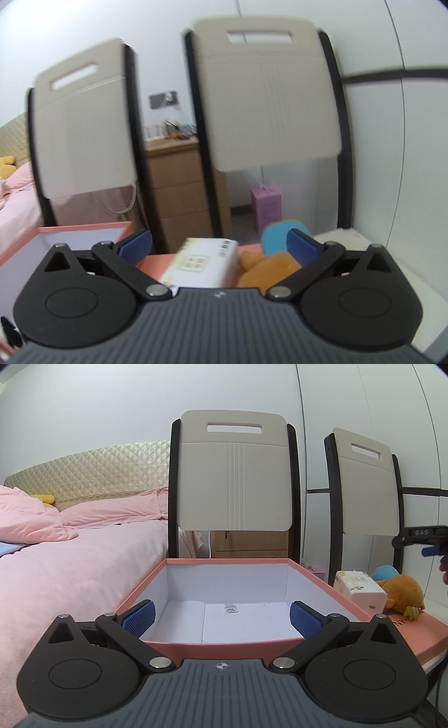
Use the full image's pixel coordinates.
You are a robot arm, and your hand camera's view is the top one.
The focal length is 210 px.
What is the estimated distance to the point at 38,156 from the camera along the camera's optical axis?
15.38 inches

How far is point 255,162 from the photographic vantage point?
40.7cm

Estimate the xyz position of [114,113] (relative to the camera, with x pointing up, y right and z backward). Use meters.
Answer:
(0.140, -0.215, -0.383)

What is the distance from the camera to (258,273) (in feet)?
0.73

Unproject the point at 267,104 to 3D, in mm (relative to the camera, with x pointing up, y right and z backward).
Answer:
(151, 100, -389)

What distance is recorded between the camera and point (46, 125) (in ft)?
1.24

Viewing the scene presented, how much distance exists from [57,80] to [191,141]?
2.021ft

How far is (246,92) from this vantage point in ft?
1.25

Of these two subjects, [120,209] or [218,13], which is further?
[218,13]

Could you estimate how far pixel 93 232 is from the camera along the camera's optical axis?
15.44 inches

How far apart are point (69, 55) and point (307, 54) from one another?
1550 millimetres

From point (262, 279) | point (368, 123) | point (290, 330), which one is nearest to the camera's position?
point (290, 330)

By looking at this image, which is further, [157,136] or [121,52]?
[157,136]

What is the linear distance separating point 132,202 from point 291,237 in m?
0.92

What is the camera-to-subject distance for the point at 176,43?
110.4cm

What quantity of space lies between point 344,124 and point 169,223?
81.7 centimetres

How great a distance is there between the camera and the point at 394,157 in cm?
28.7

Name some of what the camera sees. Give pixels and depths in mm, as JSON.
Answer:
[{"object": "orange plush", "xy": [268, 271], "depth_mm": 214}, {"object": "wooden dresser", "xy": [179, 192], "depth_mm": 911}, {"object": "tissue pack", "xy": [204, 263], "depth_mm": 273}, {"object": "box", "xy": [83, 228], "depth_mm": 391}, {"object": "blue plush", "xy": [276, 236], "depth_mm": 302}, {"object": "small pink carton", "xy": [266, 207], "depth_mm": 1089}]
